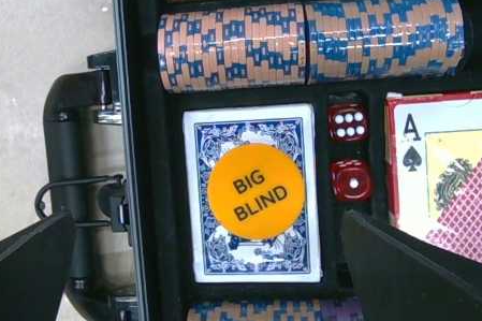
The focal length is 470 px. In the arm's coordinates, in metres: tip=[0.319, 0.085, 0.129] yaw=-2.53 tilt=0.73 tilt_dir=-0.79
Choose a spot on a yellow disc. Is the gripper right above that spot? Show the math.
Yellow disc: at (256, 186)
Going straight down, the gripper lands at: (234, 172)
Offset right in the image ≈ 0.010 m
Offset up in the image ≈ -0.007 m
Image right, in the arm's axes = (cos(yaw), sin(yaw)) = (cos(-2.53), sin(-2.53)) = (-0.819, -0.574)
Image up, in the arm's axes = (-sin(yaw), cos(yaw)) = (0.574, -0.819)
Move = offset right * image right + offset up * image up = 0.010 * (-0.819, -0.574) + (-0.007) * (0.574, -0.819) = (-0.012, 0.000) m
Target = tip + move = (0.319, 0.085) + (-0.012, 0.000) = (0.307, 0.085) m
Distance to move = sqrt((-0.012)^2 + 0.000^2) = 0.012 m
Lined up (within 0.02 m)? 0.012 < 0.02, so yes
